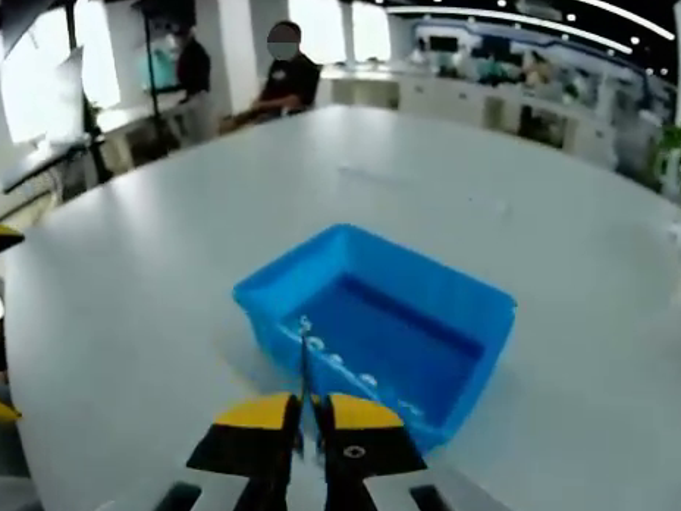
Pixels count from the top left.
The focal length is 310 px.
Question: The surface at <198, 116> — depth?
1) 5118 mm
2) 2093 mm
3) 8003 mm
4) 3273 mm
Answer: 2) 2093 mm

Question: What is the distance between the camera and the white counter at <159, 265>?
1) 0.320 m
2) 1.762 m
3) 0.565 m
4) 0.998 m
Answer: 1) 0.320 m

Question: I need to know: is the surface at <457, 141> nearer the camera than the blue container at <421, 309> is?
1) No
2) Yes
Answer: 1) No

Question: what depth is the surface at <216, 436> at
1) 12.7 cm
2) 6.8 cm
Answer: 2) 6.8 cm

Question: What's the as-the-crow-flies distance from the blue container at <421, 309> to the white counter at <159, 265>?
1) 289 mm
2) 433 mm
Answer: 1) 289 mm

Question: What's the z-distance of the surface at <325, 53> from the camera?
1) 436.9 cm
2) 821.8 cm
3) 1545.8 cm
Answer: 1) 436.9 cm

